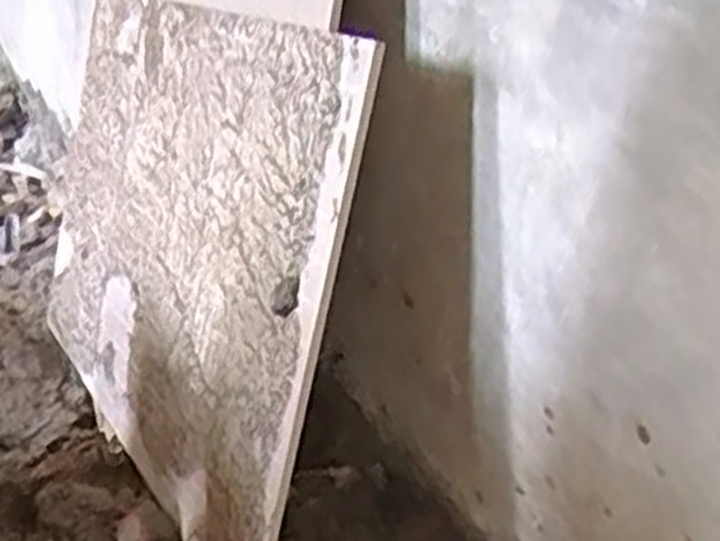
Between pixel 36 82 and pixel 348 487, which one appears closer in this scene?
pixel 348 487

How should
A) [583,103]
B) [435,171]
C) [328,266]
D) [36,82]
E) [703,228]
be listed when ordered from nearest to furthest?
[703,228], [583,103], [328,266], [435,171], [36,82]

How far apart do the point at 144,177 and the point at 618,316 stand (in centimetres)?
49.1

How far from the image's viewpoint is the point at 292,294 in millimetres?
610

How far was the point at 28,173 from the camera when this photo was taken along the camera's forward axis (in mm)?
1777

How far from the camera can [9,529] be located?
0.78 m

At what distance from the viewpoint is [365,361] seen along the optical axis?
0.79 metres

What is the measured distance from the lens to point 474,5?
582 mm

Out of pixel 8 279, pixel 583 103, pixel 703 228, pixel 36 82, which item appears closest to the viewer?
pixel 703 228

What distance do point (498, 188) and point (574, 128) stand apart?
80 mm

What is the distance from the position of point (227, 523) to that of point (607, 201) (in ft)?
1.07

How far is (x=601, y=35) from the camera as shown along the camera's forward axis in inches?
19.24

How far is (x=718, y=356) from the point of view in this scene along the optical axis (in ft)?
1.47

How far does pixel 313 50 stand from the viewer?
24.45 inches

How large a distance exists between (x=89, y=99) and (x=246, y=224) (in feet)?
1.50

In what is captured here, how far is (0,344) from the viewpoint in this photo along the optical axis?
3.739ft

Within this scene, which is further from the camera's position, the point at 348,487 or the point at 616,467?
the point at 348,487

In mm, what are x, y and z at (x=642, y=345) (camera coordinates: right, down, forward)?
(138, 37, 500)

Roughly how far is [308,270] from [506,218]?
118 mm

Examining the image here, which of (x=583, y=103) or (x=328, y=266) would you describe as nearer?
(x=583, y=103)

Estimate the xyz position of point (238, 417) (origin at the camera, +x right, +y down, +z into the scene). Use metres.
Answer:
(-0.079, 0.096, 0.666)

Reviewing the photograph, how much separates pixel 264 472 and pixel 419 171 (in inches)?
8.46

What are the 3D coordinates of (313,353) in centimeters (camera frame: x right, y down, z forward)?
(-2.7, 4.8, 59.1)
